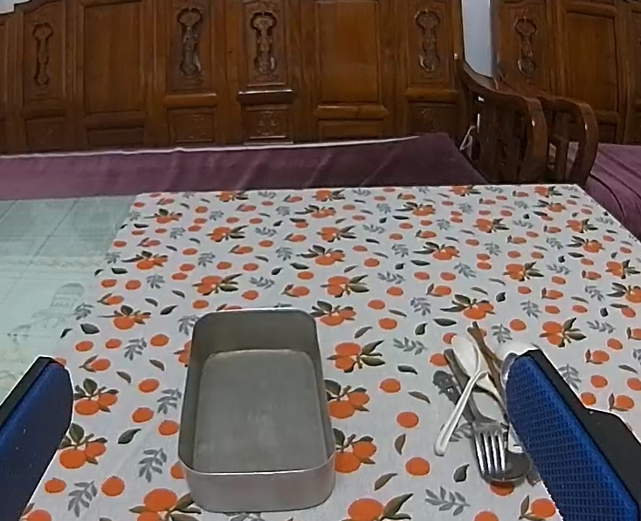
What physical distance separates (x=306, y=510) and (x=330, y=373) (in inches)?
6.77

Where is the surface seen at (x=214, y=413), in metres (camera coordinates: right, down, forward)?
(-0.099, 0.147, 0.492)

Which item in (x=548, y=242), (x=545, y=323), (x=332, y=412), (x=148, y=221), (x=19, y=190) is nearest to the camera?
(x=332, y=412)

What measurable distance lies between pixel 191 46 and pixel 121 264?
38.28 inches

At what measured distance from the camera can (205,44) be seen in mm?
1457

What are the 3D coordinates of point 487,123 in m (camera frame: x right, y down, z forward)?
(0.431, -0.342, 1.295)

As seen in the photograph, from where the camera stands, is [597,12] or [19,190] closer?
[19,190]

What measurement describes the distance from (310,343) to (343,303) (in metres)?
0.112

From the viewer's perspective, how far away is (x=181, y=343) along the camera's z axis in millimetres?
584

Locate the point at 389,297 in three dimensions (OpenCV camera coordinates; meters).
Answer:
(0.087, 0.046, 0.668)

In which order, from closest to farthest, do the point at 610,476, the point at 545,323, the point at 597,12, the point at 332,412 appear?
1. the point at 610,476
2. the point at 332,412
3. the point at 545,323
4. the point at 597,12

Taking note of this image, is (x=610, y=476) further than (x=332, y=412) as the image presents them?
No

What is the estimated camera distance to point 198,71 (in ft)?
4.847

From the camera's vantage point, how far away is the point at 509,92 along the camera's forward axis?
3.726ft

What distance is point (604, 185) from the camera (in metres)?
1.177

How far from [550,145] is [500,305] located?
2.339ft

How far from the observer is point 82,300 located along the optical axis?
644 mm

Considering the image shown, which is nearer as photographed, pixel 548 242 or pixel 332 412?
pixel 332 412

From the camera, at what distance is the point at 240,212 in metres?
0.869

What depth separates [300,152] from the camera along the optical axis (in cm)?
143.3

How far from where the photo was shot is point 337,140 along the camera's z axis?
5.061ft

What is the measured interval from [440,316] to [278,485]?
31.9 cm

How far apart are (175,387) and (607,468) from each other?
0.494 metres
